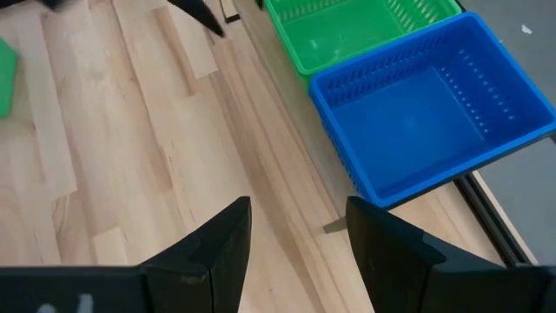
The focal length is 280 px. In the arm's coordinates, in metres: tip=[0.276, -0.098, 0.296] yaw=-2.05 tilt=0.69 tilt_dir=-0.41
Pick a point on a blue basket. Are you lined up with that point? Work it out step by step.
Blue basket: pixel (433, 105)
Spot straight below the gripper: (296, 242)
Gap right in the image ≈ 0.134 m
Gap up in the image ≈ 0.119 m
Image right, in the arm's axes = (cos(yaw), sin(yaw)) = (cos(-2.05), sin(-2.05)) = (-0.461, -0.887)
Image up, in the arm's axes = (-sin(yaw), cos(yaw)) = (0.887, -0.461)
Move = gap right · image right + gap up · image up = 0.134 · (-0.461, -0.887) + 0.119 · (0.887, -0.461) = (0.044, -0.174) m
Goal = tip + move = (0.276, -0.098) + (0.044, -0.174) = (0.320, -0.272) m
Length of the move = √(0.044² + (-0.174)²) = 0.179 m
Lined up (within 0.02 m)? 0.179 ≥ 0.02, so no
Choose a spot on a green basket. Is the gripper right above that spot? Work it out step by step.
Green basket: pixel (331, 29)
Spot straight below the gripper: (296, 242)
Gap right in the image ≈ 0.044 m
Gap up in the image ≈ 0.222 m
Image right, in the arm's axes = (cos(yaw), sin(yaw)) = (cos(-2.05), sin(-2.05)) = (-0.461, -0.887)
Image up, in the arm's axes = (-sin(yaw), cos(yaw)) = (0.887, -0.461)
Move = gap right · image right + gap up · image up = 0.044 · (-0.461, -0.887) + 0.222 · (0.887, -0.461) = (0.177, -0.141) m
Goal = tip + move = (0.276, -0.098) + (0.177, -0.141) = (0.453, -0.239) m
Length of the move = √(0.177² + (-0.141)²) = 0.226 m
Lined up (within 0.02 m)? 0.226 ≥ 0.02, so no
